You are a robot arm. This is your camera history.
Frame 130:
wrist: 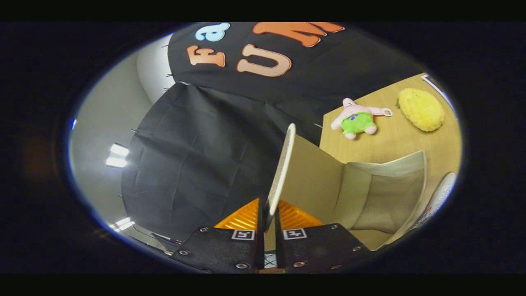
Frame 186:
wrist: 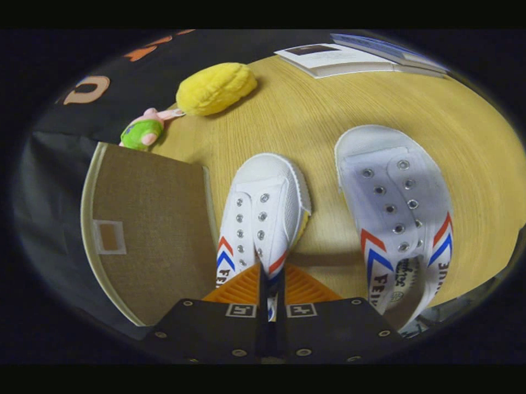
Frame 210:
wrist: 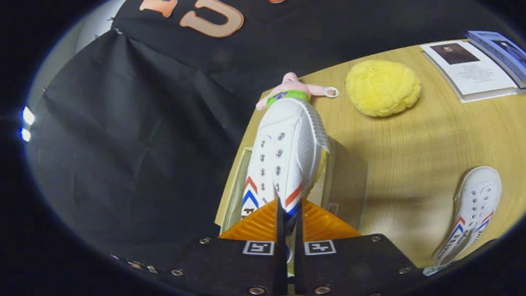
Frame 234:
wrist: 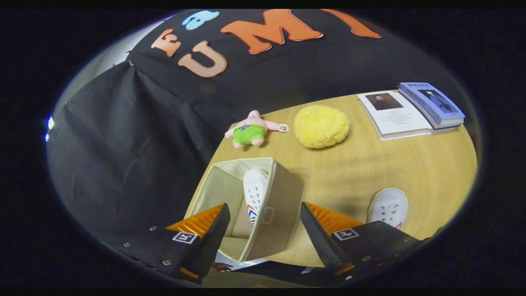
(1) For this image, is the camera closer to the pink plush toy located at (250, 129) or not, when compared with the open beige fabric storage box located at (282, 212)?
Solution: Nope
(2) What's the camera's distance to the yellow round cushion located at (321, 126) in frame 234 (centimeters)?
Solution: About 35.1 cm
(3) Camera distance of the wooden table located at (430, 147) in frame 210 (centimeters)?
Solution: About 21.8 cm
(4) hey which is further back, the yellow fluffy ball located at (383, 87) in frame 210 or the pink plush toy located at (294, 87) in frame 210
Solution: The pink plush toy
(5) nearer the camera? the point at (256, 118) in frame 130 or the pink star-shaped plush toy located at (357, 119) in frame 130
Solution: The pink star-shaped plush toy located at (357, 119) in frame 130
